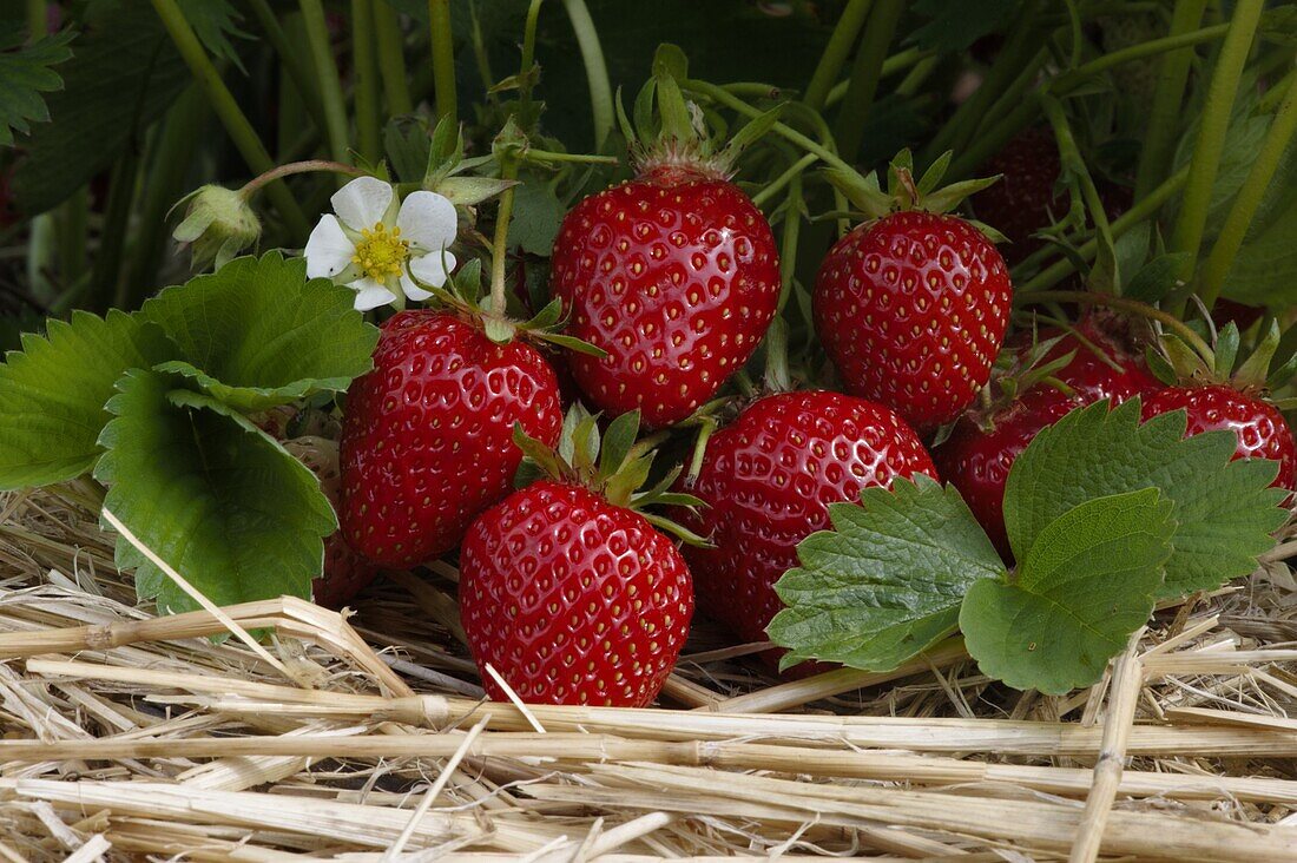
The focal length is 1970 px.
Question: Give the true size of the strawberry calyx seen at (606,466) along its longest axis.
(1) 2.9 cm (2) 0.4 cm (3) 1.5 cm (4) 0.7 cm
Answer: 1

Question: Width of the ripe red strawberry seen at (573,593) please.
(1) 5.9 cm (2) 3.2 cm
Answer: 2

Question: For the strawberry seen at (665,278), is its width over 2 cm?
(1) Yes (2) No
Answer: 1

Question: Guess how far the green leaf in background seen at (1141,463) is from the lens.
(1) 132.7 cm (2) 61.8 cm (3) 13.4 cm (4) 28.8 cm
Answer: 4

